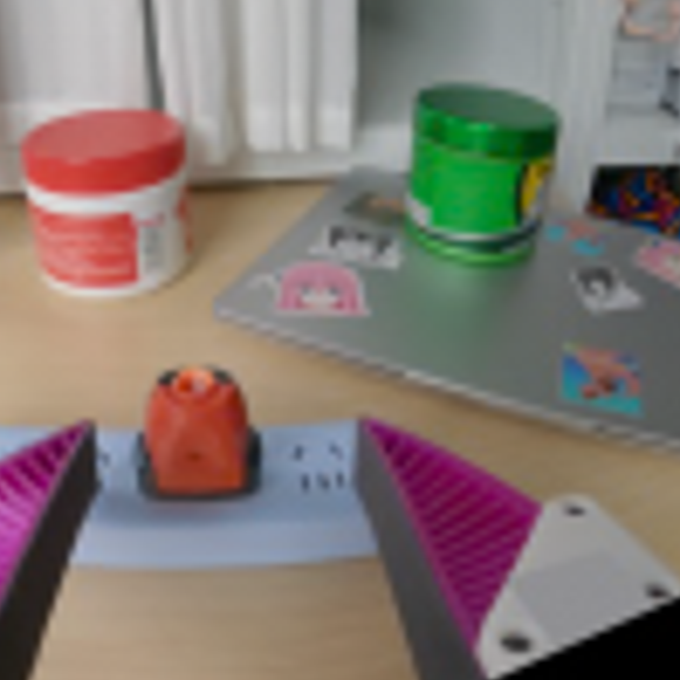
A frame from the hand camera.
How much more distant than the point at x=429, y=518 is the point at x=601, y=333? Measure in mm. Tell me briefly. Around 187 mm deeper.
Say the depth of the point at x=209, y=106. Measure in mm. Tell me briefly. Roughly 343 mm.
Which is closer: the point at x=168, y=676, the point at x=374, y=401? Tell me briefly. The point at x=168, y=676.
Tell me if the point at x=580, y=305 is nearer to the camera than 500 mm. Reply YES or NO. YES
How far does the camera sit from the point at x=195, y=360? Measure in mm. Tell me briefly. Looks like 292 mm.
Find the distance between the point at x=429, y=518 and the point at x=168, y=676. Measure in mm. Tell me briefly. Roughly 112 mm in a straight line.
